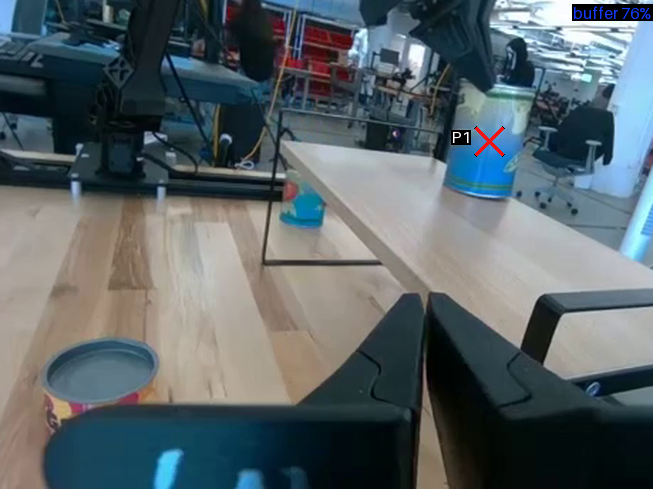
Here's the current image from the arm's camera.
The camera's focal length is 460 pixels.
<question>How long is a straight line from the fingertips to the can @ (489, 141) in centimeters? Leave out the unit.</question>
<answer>32.5</answer>
